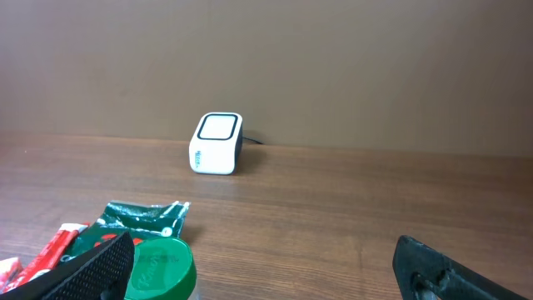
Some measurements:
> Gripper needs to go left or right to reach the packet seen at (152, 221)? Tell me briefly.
Left, that's it.
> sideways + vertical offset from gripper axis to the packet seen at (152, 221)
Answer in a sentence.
It's 15.2 centimeters left and 16.9 centimeters down.
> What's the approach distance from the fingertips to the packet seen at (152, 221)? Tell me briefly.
Close to 21.8 centimeters.
